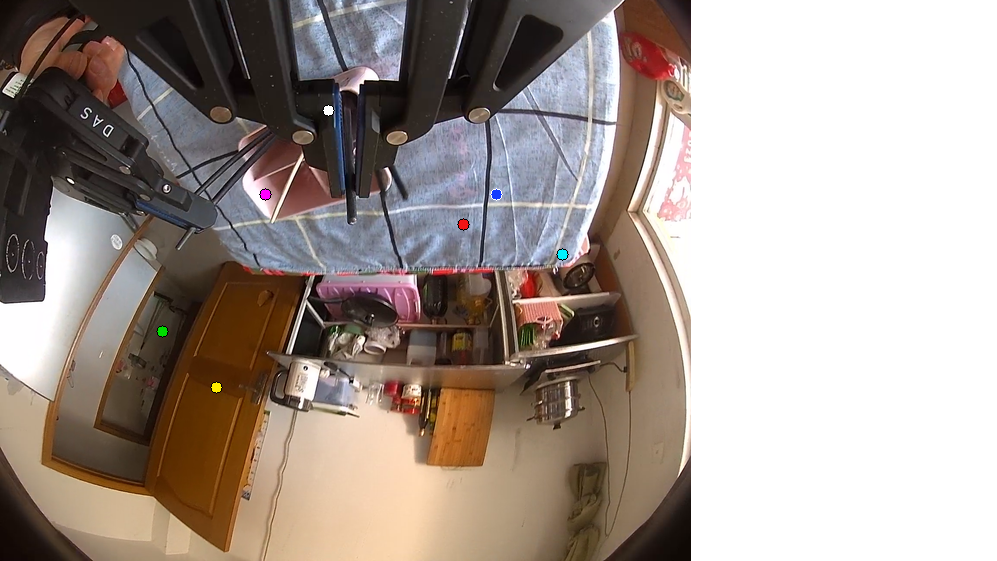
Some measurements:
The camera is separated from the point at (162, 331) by 290.6cm.
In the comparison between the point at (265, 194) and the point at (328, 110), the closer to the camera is the point at (328, 110).
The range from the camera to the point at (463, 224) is 41.1cm.
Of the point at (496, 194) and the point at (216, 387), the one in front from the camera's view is the point at (496, 194).
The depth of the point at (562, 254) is 39.7cm.
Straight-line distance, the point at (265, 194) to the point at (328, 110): 23.4cm.
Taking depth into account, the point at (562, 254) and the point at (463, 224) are 23.4cm apart.
